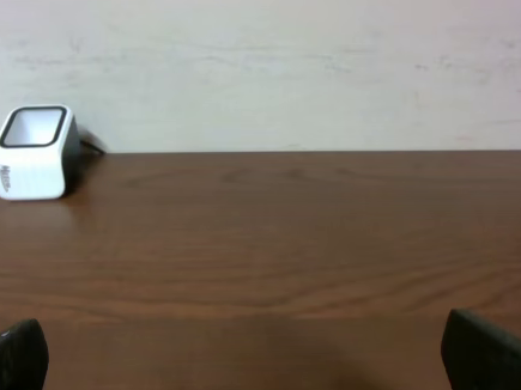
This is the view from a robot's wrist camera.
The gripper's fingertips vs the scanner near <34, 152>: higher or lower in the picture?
lower
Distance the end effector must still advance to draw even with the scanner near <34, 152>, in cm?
~37.1 cm
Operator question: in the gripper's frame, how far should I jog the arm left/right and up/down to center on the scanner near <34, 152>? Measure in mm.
243 mm to the left, 57 mm down
